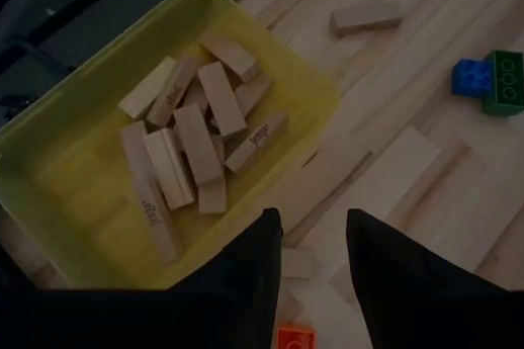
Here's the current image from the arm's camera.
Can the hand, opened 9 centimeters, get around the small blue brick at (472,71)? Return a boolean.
true
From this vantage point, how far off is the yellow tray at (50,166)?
31.9 centimeters
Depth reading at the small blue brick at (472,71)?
33.6 centimeters
